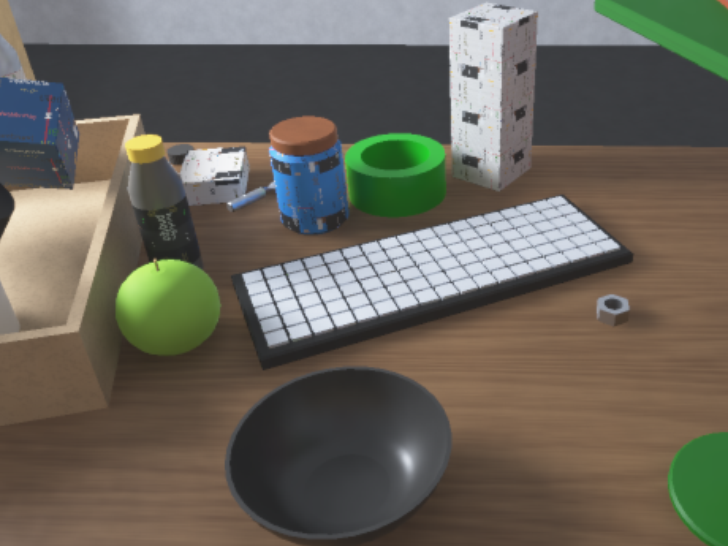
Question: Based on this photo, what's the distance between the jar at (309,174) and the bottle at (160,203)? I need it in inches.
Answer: 5.5 inches.

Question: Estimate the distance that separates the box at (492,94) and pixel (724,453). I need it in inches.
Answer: 17.2 inches.

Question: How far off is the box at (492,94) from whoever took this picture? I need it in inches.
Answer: 30.1 inches.

